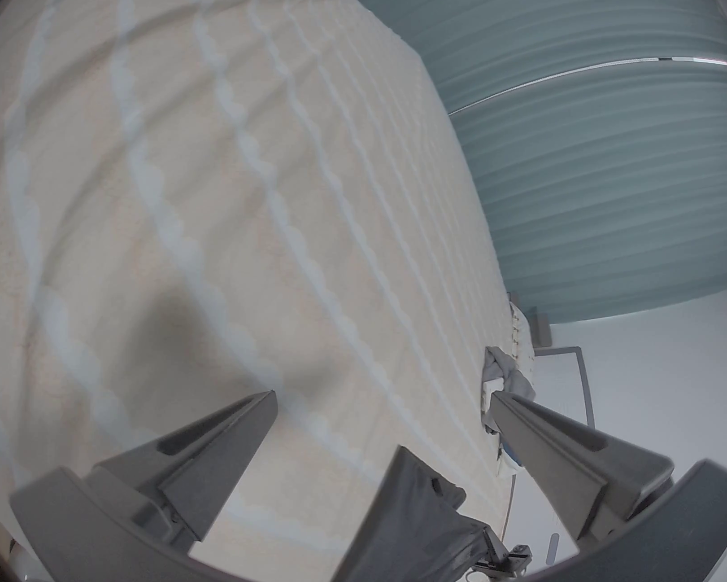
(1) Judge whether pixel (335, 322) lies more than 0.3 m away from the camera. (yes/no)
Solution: No.
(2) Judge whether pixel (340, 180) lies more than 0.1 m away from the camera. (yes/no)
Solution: Yes.
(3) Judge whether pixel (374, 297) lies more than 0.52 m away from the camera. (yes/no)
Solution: No.
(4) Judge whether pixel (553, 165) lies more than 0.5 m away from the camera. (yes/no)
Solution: Yes.
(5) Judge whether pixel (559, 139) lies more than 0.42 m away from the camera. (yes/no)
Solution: Yes.
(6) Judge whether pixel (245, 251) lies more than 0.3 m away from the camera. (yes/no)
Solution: No.
